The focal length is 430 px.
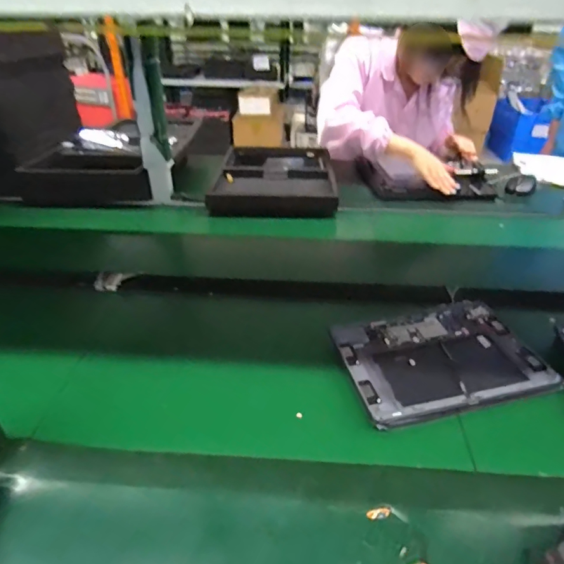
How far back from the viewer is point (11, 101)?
1071 millimetres

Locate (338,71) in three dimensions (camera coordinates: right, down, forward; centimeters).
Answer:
(15.1, -56.4, 114.6)

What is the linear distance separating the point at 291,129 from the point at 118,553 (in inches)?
106.30

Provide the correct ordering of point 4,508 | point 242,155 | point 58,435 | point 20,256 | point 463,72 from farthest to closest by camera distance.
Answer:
1. point 242,155
2. point 463,72
3. point 20,256
4. point 58,435
5. point 4,508

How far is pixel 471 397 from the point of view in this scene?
511 millimetres

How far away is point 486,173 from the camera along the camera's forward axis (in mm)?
1069

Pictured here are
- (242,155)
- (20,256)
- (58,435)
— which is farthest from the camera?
(242,155)

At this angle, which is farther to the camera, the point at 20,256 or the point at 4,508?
the point at 20,256

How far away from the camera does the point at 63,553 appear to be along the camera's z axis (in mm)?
393

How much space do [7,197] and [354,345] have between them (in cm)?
87.4

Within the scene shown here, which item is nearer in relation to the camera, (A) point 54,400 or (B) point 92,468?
(B) point 92,468

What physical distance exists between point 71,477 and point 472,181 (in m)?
1.047

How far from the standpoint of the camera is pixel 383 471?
0.455 meters

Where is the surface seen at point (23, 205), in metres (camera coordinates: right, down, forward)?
(-0.592, -0.175, 0.981)

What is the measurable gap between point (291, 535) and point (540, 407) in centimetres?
34.1

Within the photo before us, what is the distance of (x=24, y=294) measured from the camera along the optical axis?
86.9 centimetres

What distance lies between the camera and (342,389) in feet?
1.709

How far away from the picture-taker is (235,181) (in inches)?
43.61

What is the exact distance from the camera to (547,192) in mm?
1082

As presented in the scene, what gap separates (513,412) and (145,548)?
440mm

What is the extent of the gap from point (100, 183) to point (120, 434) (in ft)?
2.494

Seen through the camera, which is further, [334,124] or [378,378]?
[334,124]

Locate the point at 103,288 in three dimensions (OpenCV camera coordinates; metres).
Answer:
(-0.304, 0.010, 0.728)
